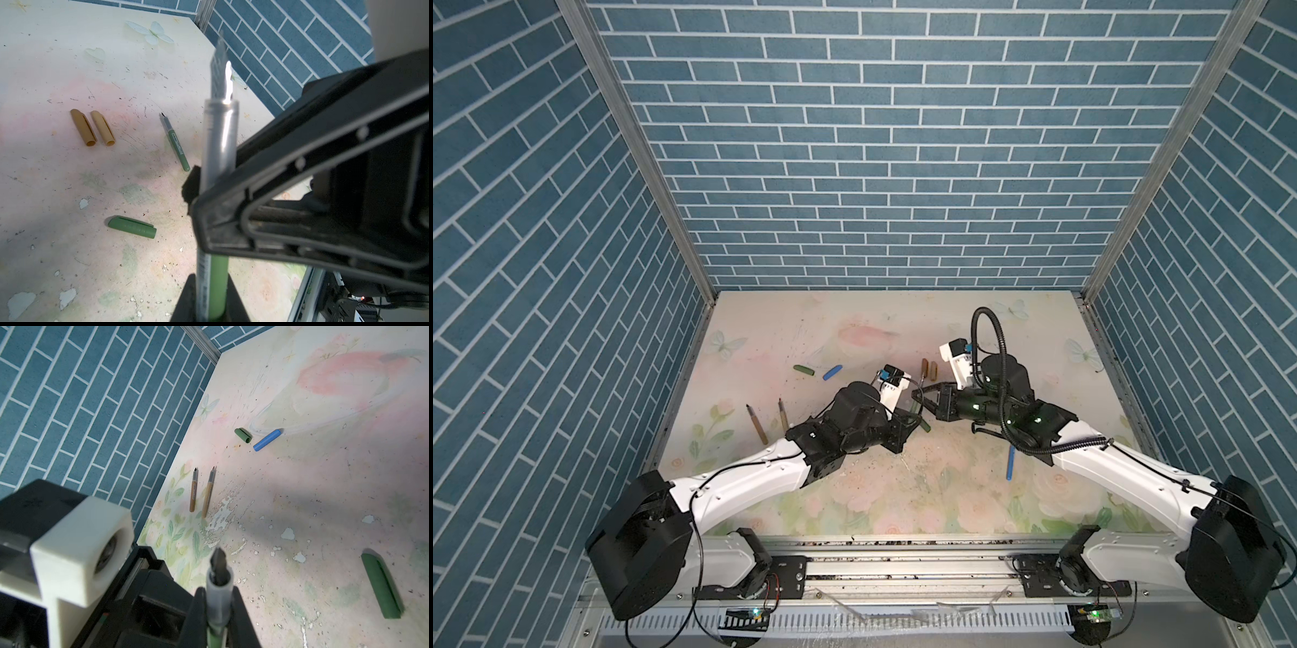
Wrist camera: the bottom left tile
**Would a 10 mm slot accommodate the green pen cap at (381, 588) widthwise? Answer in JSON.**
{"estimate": false}

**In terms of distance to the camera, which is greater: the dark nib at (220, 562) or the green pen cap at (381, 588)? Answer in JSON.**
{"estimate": "green pen cap"}

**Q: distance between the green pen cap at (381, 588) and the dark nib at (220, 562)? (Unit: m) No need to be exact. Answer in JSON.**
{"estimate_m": 0.22}

